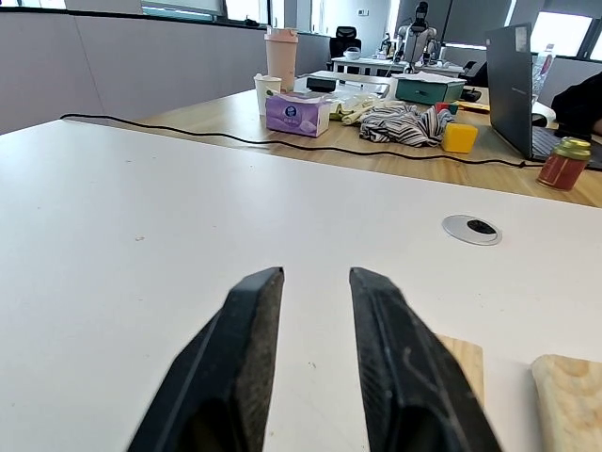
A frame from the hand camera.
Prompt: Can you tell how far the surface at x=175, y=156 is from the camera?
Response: 42.9 cm.

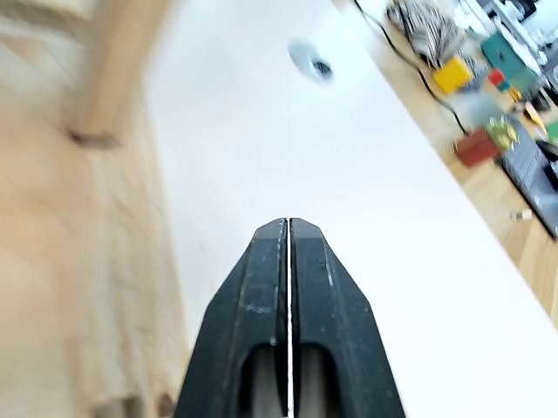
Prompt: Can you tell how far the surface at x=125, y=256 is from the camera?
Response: 13.1 cm.

